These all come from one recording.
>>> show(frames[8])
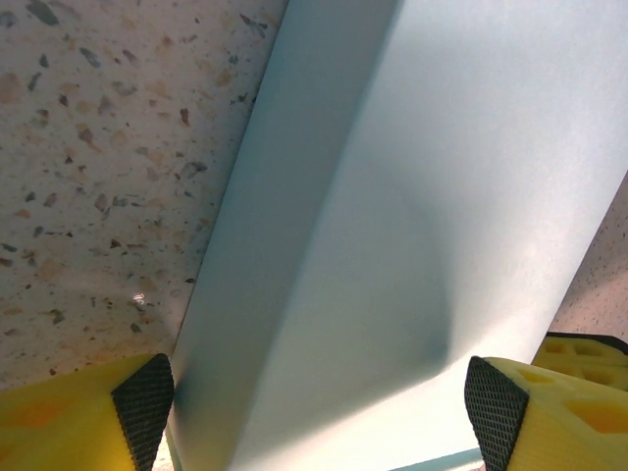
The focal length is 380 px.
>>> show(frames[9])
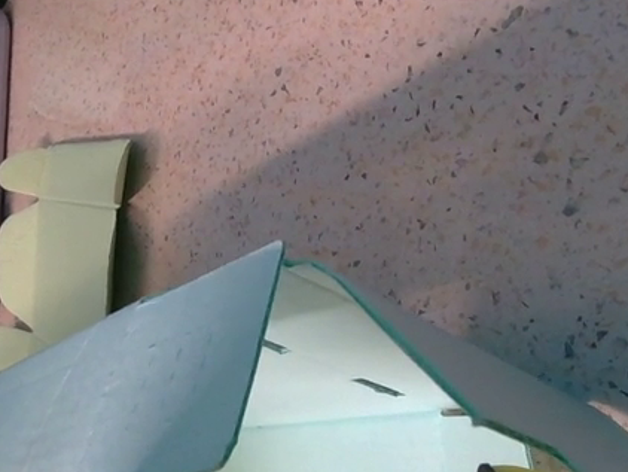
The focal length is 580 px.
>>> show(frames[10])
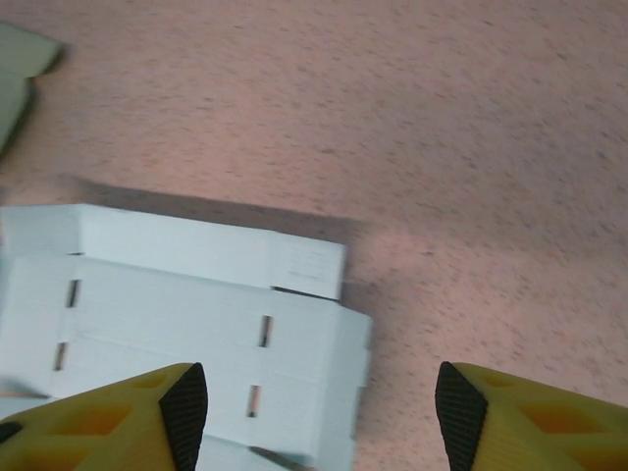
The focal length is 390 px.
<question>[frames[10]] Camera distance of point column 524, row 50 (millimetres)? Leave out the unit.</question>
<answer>281</answer>
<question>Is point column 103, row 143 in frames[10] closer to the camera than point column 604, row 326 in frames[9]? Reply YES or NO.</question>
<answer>NO</answer>
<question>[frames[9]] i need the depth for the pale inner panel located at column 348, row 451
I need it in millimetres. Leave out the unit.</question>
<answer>195</answer>
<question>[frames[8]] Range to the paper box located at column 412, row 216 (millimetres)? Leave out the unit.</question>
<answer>76</answer>
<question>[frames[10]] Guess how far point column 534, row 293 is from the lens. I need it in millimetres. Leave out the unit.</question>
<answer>242</answer>
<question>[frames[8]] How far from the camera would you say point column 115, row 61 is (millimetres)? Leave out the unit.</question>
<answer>75</answer>
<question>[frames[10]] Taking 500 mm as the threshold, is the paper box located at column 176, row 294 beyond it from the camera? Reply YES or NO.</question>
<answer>NO</answer>
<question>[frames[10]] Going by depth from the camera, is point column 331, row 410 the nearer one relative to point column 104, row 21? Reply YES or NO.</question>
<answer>YES</answer>
